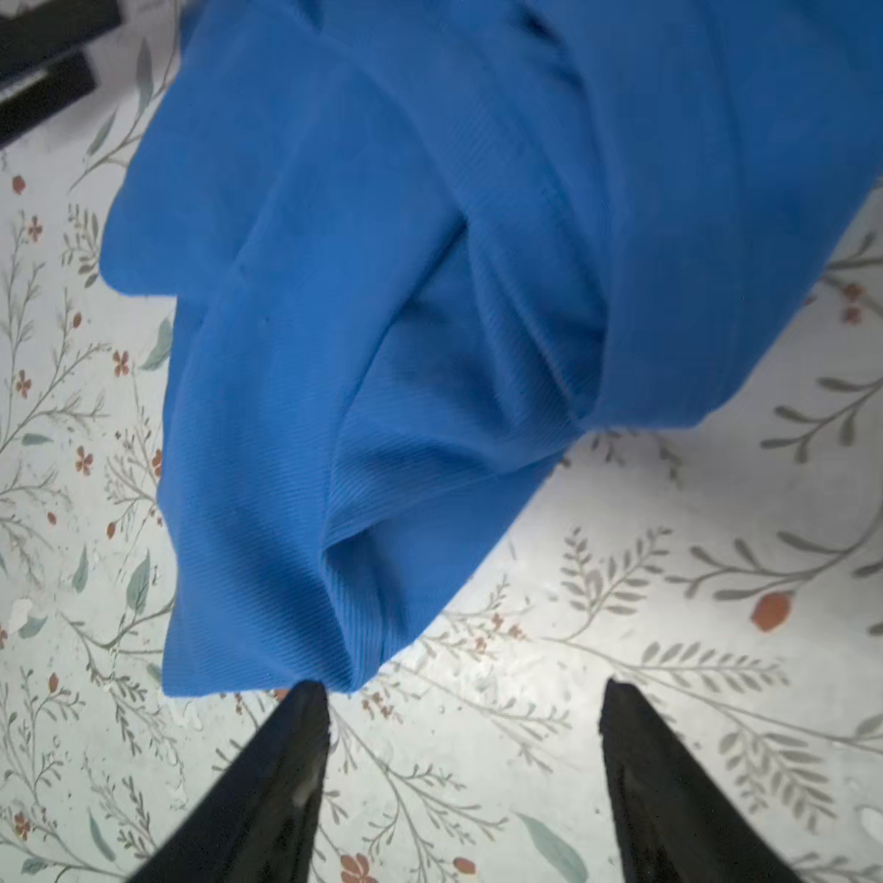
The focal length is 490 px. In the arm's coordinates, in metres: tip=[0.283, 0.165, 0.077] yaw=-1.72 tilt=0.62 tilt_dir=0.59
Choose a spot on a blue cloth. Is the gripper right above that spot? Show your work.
Blue cloth: pixel (487, 225)
Spot straight below the gripper: (548, 600)
Error right in the picture ~ -0.004 m
Error up in the picture ~ 0.094 m
Picture right, in the arm's axes = (cos(yaw), sin(yaw)) = (cos(-1.72), sin(-1.72)) = (-0.149, -0.989)
Picture up, in the arm's axes = (-sin(yaw), cos(yaw)) = (0.989, -0.149)
Move = error right * picture right + error up * picture up = -0.004 * (-0.149, -0.989) + 0.094 * (0.989, -0.149) = (0.094, -0.010) m
Target = tip + move = (0.283, 0.165) + (0.094, -0.010) = (0.377, 0.155) m
Length of the move = sqrt(0.094**2 + (-0.010)**2) = 0.095 m
Lined up (within 0.02 m)? 0.095 >= 0.02, so no
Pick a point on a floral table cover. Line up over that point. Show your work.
Floral table cover: pixel (870, 575)
Spot straight below the gripper: (548, 600)
Error right in the picture ~ 0.079 m
Error up in the picture ~ 0.017 m
Picture right, in the arm's axes = (cos(yaw), sin(yaw)) = (cos(-1.72), sin(-1.72)) = (-0.149, -0.989)
Picture up, in the arm's axes = (-sin(yaw), cos(yaw)) = (0.989, -0.149)
Move = error right * picture right + error up * picture up = 0.079 * (-0.149, -0.989) + 0.017 * (0.989, -0.149) = (0.005, -0.081) m
Target = tip + move = (0.283, 0.165) + (0.005, -0.081) = (0.288, 0.084) m
Length of the move = sqrt(0.005**2 + (-0.081)**2) = 0.081 m
Already lined up (within 0.02 m)? 0.081 >= 0.02, so no
